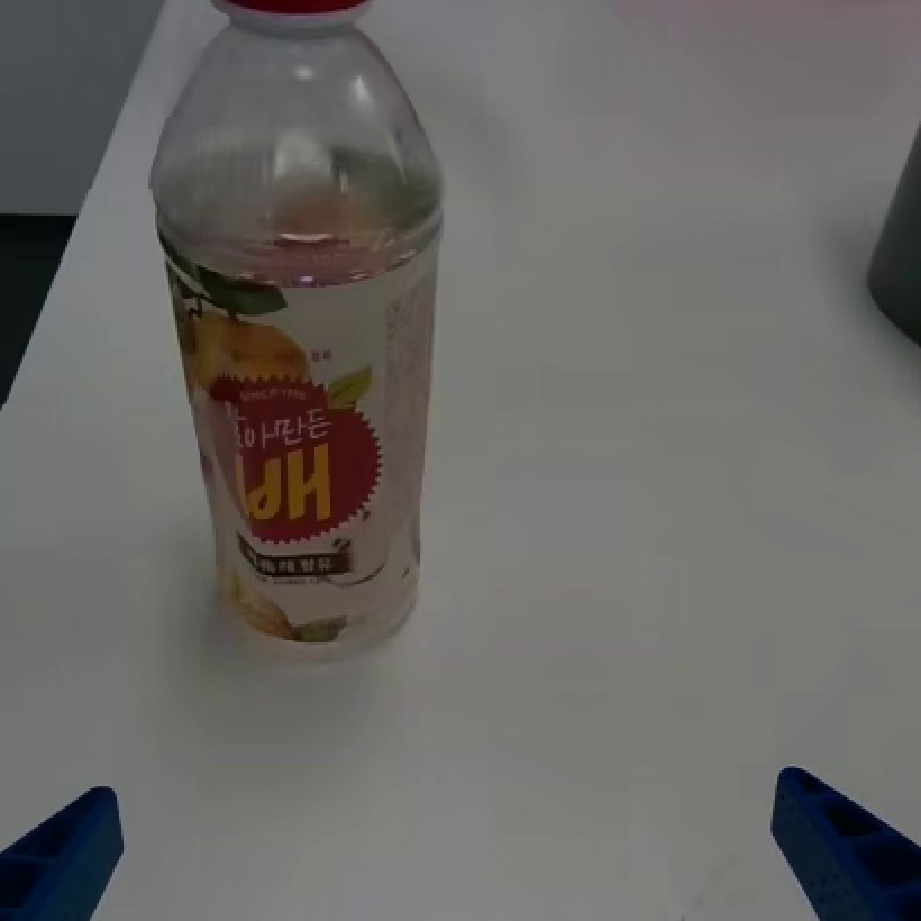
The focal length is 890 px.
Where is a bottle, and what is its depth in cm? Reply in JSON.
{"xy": [299, 212], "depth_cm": 17.8}
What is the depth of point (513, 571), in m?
0.31
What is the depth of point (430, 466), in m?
0.34
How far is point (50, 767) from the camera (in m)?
0.25
